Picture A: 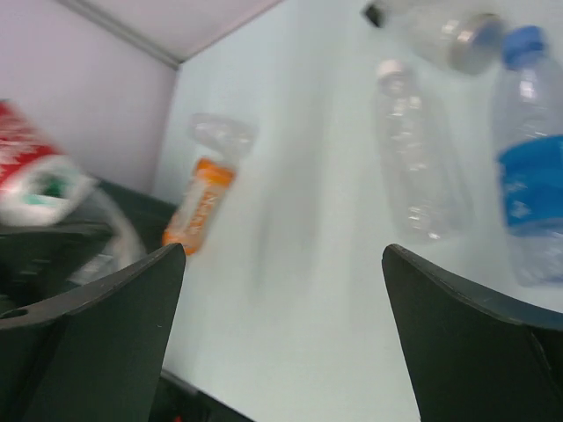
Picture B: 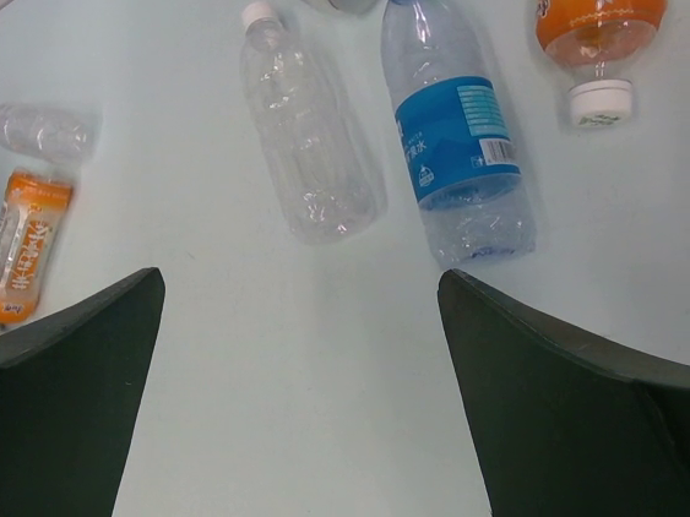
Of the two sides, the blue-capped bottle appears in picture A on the right.
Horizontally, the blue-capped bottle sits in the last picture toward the right.
